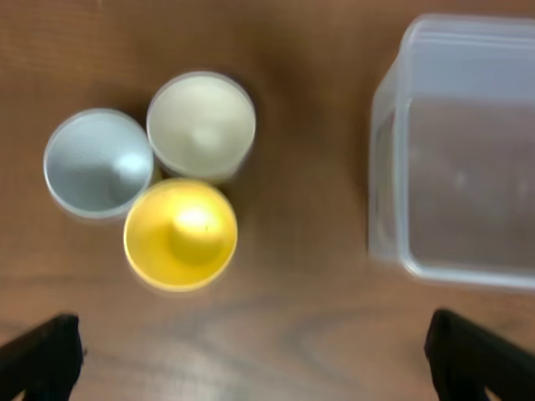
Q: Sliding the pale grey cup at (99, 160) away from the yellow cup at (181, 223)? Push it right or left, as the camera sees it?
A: Left.
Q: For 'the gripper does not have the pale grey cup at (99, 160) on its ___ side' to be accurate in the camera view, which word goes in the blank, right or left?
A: Right.
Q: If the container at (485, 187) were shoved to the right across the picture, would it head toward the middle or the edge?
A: The edge.
